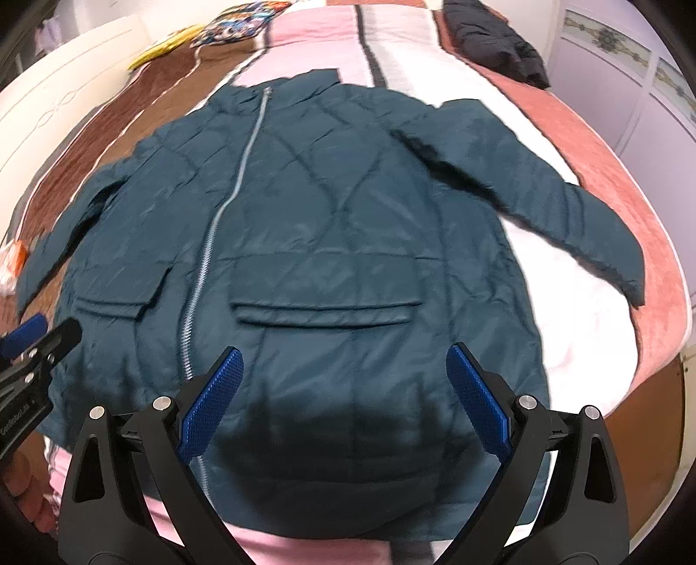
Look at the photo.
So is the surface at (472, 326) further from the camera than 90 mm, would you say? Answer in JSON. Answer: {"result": true}
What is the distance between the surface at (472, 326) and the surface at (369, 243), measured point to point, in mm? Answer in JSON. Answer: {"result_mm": 102}
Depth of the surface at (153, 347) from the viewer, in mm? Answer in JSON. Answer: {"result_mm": 163}
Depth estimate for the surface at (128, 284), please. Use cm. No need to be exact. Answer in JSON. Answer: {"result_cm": 18}
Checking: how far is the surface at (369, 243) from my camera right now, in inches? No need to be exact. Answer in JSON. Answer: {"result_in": 8}
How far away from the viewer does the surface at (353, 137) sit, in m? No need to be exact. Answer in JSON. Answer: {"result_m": 0.30}
